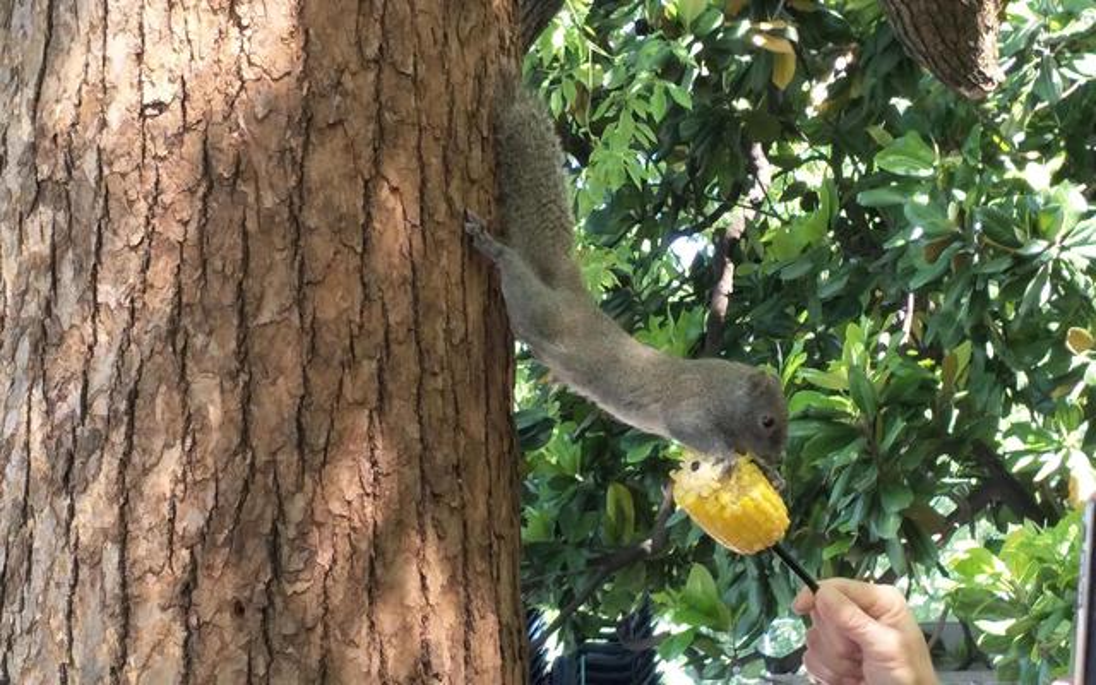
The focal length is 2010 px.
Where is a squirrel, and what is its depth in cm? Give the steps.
Pixel: (595, 336)
Opposite edges: (495, 107), (780, 483)
Span in pixels = √((780 − 495)² + (483 − 107)²) = 472 px
Physical span ≈ 31.2 cm
Distance from the camera = focal length × physical span / span in pixels = 2010 × 31.2 / 472 = 132.9 cm
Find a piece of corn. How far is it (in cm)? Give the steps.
Pixel: (732, 504)
Opposite edges: (675, 471), (783, 535)
Span in pixels = √((783 − 675)² + (535 − 471)²) = 126 px
Physical span ≈ 7.5 cm
Distance from the camera = focal length × physical span / span in pixels = 2010 × 7.5 / 126 = 119.6 cm
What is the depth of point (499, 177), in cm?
113.7
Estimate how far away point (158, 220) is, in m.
0.99
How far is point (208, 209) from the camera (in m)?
1.00
